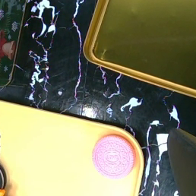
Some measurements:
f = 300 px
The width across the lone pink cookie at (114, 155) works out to 4.4 cm.
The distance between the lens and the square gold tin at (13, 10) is 32.8 cm.
